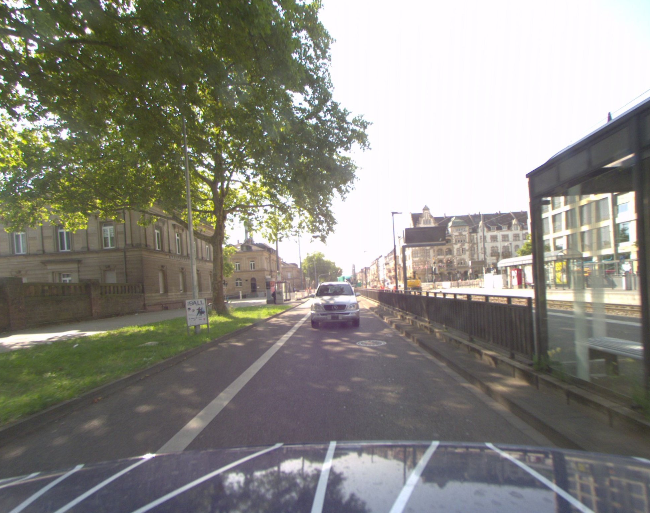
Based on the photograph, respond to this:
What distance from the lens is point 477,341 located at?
17.6 ft

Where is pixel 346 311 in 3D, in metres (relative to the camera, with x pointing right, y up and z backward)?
(0.86, -2.14, -11.54)

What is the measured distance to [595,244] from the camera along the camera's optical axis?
377 centimetres

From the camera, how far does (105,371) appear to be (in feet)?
20.1

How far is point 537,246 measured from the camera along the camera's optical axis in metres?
3.71

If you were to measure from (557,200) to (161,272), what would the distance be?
2935 centimetres

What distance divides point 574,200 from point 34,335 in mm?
19238

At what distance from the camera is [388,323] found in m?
12.0

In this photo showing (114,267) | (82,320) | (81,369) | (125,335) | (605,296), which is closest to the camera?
(605,296)

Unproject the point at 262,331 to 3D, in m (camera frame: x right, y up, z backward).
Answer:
(-2.43, -2.98, -11.77)

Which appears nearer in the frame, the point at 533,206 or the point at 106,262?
the point at 533,206

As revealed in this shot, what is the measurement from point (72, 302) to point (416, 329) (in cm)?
1971

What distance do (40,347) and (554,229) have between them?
2428 inches

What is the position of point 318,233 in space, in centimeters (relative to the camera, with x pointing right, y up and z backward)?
(-45, 155, -2189)

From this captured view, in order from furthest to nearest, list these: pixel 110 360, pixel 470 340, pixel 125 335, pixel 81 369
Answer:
pixel 125 335, pixel 110 360, pixel 81 369, pixel 470 340

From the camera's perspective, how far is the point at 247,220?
25624 millimetres

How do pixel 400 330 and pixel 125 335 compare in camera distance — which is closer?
pixel 400 330

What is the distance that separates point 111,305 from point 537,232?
24.6 m

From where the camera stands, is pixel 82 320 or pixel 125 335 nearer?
pixel 125 335

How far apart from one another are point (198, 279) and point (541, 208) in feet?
116

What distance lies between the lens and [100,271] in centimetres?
2489

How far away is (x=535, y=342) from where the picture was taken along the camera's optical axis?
3717mm

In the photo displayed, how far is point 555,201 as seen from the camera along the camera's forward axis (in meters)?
3.70
